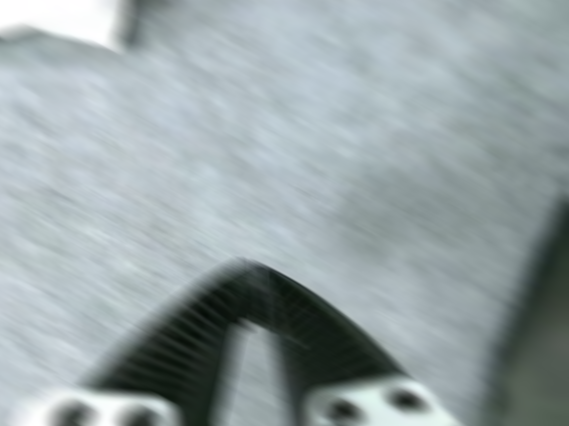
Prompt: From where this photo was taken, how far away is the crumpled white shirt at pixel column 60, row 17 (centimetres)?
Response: 13.9 cm

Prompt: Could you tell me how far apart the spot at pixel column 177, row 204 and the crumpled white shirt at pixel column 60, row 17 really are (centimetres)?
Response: 7.7 cm

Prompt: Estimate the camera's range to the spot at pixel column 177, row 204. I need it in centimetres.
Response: 16.3 cm

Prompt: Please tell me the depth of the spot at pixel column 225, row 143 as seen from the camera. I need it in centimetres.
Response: 15.5 cm

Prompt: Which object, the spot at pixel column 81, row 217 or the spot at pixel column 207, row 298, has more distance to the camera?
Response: The spot at pixel column 81, row 217

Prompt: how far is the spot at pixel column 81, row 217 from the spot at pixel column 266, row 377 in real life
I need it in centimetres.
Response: 10.9 cm

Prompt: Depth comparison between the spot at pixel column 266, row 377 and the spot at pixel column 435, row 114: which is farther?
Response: The spot at pixel column 266, row 377

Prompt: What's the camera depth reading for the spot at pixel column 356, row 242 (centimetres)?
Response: 17.0 cm

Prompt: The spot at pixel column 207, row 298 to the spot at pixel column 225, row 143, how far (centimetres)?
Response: 6.7 cm

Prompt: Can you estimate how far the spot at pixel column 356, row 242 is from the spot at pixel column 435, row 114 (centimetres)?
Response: 5.8 cm

